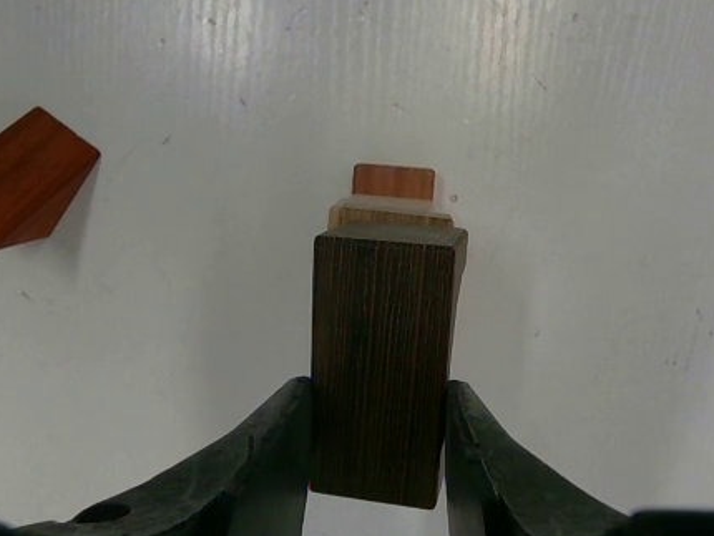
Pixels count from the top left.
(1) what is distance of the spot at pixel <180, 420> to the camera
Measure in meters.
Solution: approx. 0.281 meters
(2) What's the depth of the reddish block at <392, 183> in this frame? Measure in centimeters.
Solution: approx. 24.5 centimeters
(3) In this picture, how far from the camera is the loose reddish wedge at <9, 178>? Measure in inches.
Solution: approx. 9.5 inches
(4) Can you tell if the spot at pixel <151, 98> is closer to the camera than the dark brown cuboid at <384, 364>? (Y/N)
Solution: N
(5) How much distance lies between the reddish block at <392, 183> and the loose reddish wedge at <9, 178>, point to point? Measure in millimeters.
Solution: approx. 137 millimeters
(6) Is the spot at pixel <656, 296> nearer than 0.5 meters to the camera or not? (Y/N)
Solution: Y
